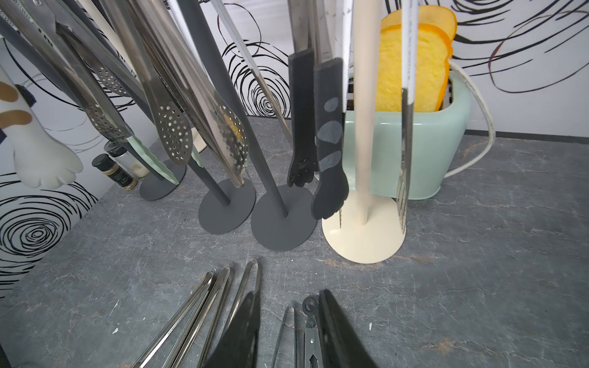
In the wrist camera view, aligning the jaws with the yellow bread slice near (434, 44) takes a move of 16.2 cm to the right and 11.5 cm up.
Depth-wise, along the approach, the yellow bread slice near (434, 44) lies in front of the fingers by 21.1 cm.
